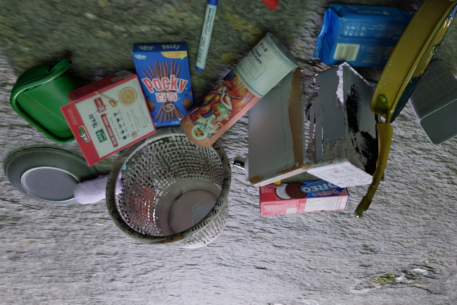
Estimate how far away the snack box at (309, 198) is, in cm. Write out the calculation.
Opposite edges: (259, 202), (349, 194)
True size across the view ≈ 21.3 cm
Size in pixels = √((349 - 259)² + (202 - 194)²) = 90 px
Focal length ≈ 390 px
Depth = focal length × true size / size in pixels = 390 × 21.3 / 90 = 92.3 cm
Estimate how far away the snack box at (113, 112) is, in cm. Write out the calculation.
Opposite edges: (72, 133), (144, 96)
True size across the view ≈ 13.2 cm
Size in pixels = √((144 - 72)² + (133 - 96)²) = 81 px
Depth = focal length × true size / size in pixels = 390 × 13.2 / 81 = 63.6 cm
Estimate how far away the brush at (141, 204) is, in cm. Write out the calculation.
Opposite edges: (139, 182), (137, 230)
True size across the view ≈ 10.7 cm
Size in pixels = √((139 - 137)² + (230 - 182)²) = 48 px
Depth = focal length × true size / size in pixels = 390 × 10.7 / 48 = 86.9 cm
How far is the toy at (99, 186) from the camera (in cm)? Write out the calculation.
Opposite edges: (74, 197), (122, 182)
True size across the view ≈ 10.5 cm
Size in pixels = √((122 - 74)² + (197 - 182)²) = 50 px
Depth = focal length × true size / size in pixels = 390 × 10.5 / 50 = 81.9 cm
